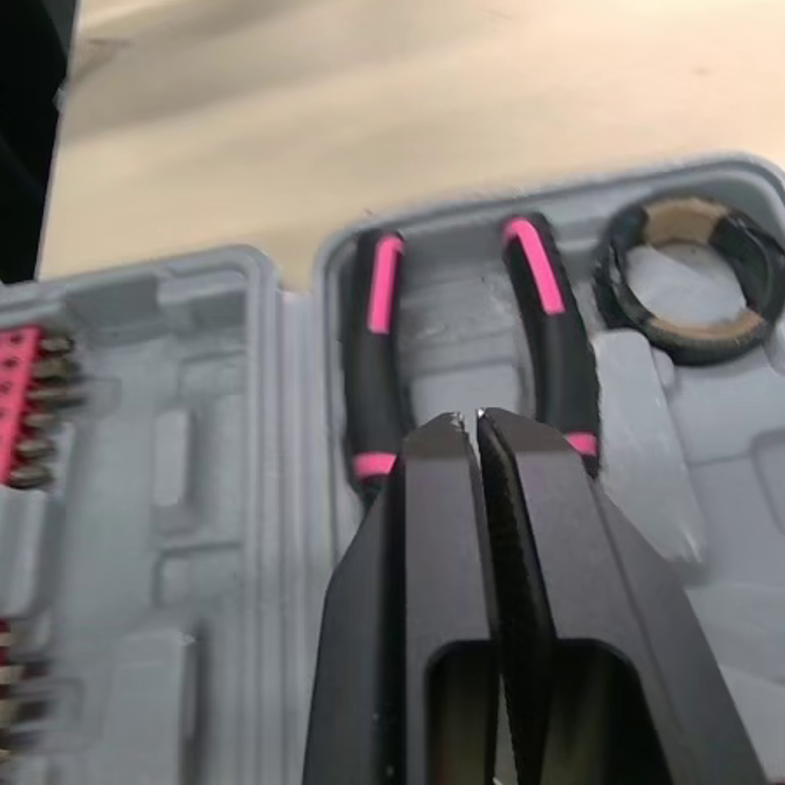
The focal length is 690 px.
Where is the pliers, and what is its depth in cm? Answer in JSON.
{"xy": [564, 366], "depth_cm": 15.1}
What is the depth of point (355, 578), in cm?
6.7
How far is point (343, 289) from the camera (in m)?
0.178
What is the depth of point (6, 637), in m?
0.147
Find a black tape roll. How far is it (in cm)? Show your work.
Location: (653, 223)
Opposite edges: (607, 231), (773, 323)
Apparent span = sqrt((773 - 607)^2 + (323 - 231)^2) = 190 px
True span ≈ 4.4 cm
Depth = focal length * true span / apparent span = 690 * 4.4 / 190 = 16.0 cm
